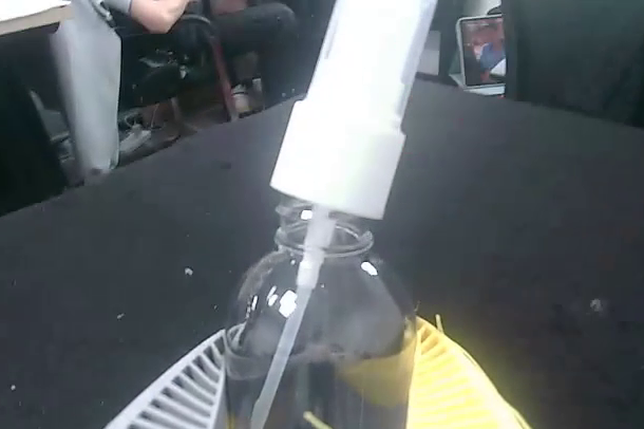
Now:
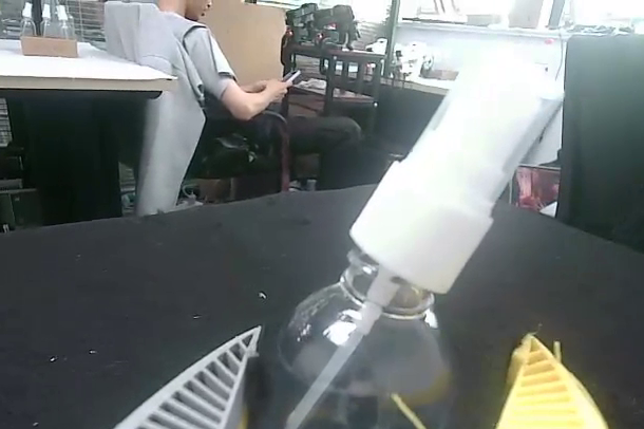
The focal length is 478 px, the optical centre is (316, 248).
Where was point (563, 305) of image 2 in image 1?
[508, 203]
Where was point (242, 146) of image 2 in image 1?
[169, 62]
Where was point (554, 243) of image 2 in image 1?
[498, 127]
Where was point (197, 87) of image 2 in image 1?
[100, 5]
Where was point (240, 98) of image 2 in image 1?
[151, 8]
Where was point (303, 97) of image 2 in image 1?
out of view
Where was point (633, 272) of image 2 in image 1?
[580, 143]
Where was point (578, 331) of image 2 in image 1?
[523, 230]
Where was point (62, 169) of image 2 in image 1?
out of view
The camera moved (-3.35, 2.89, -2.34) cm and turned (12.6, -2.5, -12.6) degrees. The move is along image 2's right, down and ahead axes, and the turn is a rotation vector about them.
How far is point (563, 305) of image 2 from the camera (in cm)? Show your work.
Same point in image 1: (508, 203)
Lens distortion: small
Without the rotation = (508, 203) rotated by (-12.6, 2.5, 12.6) degrees = (529, 355)
Parallax in y = 355 - 305 = 50 px
Pixels from centre = 355 - 248 = 107 px
Depth = (focal length · move down - pixels from centre · move ahead) / parallax = (478 · 2.89 - 107 · (-2.34)) / 50 = (1381.42 - (-250.38)) / 50 = 1631.8 / 50 = 32.6 cm
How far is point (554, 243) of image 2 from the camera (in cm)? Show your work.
Same point in image 1: (498, 127)
Lens distortion: small
Without the rotation = (498, 127) rotated by (-12.6, 2.5, 12.6) degrees = (529, 277)
Parallax in y = 277 - 243 = 34 px
Pixels from centre = 277 - 248 = 29 px
Depth = (focal length · move down - pixels from centre · move ahead) / parallax = (478 · 2.89 - 29 · (-2.34)) / 34 = (1381.42 - (-67.86)) / 34 = 1449.28 / 34 = 42.6 cm
